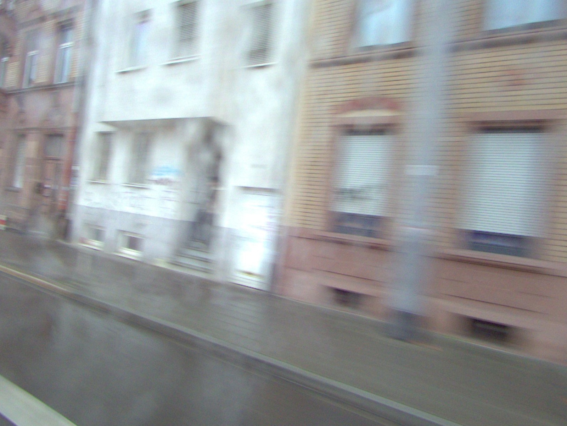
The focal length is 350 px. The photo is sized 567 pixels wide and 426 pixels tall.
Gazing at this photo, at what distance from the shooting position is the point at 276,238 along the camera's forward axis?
7208mm

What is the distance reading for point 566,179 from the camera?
17.1ft

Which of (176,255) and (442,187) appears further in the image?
(176,255)

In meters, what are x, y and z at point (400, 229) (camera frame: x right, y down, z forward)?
(2.00, 0.28, 6.13)

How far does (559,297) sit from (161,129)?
861 cm

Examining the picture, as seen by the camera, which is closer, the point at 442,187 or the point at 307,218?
the point at 442,187

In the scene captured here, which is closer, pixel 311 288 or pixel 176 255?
pixel 311 288

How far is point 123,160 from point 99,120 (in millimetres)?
1152

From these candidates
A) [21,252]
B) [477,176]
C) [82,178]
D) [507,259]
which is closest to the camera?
[507,259]

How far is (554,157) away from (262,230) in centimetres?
503

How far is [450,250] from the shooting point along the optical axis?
18.9ft

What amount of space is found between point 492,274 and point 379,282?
1690 mm

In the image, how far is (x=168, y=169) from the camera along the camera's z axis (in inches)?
344

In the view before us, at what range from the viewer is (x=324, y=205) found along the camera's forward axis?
22.3 ft

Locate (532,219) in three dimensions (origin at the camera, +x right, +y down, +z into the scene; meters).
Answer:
(3.74, 0.11, 5.50)

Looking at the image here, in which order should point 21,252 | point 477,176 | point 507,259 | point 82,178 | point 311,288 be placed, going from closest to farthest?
point 507,259
point 477,176
point 311,288
point 21,252
point 82,178

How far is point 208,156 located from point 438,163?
6040 mm

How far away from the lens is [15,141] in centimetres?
1260

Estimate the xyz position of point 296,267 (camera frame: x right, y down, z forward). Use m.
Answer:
(0.25, 1.04, 6.96)

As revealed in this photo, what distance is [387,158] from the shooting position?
6.53 meters

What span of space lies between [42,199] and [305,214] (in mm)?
10166

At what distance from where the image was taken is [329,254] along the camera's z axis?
6646 millimetres

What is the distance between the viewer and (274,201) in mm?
7392
